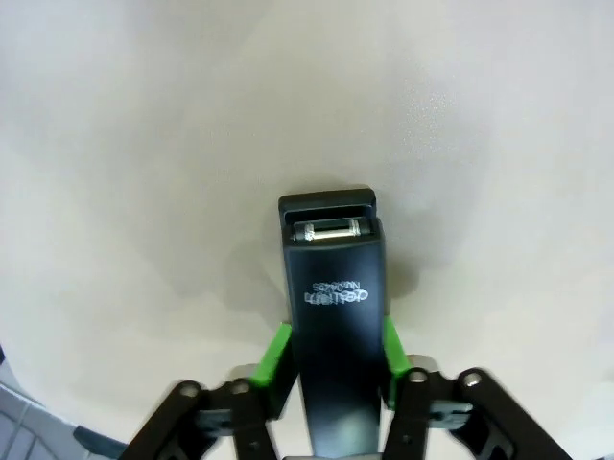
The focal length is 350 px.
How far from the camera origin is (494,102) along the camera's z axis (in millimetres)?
106

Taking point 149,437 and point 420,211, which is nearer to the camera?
point 149,437

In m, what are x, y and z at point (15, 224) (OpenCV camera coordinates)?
(-0.152, -0.005, 0.135)

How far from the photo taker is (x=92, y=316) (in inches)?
6.47

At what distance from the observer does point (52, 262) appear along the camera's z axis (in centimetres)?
14.6

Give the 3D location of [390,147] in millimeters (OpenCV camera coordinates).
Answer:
(29, -31, 116)

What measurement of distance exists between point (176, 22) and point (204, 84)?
25 mm

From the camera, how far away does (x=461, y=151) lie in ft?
0.381

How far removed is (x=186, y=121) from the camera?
0.112 meters

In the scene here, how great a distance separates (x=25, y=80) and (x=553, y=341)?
30.8cm

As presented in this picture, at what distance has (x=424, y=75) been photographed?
10.3 cm

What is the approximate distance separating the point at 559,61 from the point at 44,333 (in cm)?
31.1

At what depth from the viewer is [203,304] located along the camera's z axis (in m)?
0.155

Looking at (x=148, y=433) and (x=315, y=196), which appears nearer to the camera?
(x=148, y=433)

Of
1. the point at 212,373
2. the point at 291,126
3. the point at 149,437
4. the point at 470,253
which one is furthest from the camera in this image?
the point at 212,373

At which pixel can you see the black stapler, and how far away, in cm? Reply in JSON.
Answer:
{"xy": [335, 287], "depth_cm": 9.9}

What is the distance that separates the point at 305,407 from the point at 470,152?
0.363 feet

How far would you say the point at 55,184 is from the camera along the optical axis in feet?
0.408
